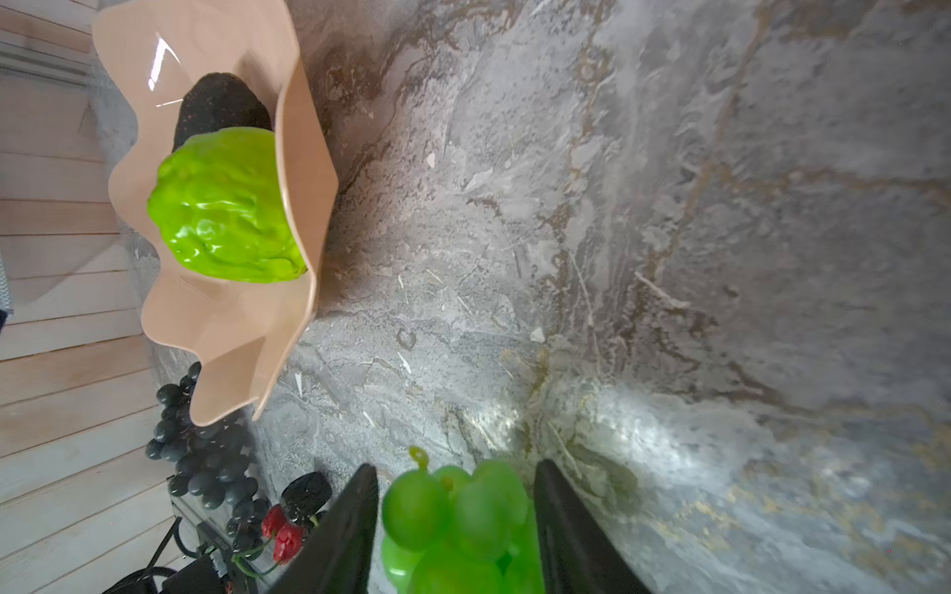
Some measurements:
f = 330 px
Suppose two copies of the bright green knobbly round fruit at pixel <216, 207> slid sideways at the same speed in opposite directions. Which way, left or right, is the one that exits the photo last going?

Right

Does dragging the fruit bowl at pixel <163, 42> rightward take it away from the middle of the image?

No

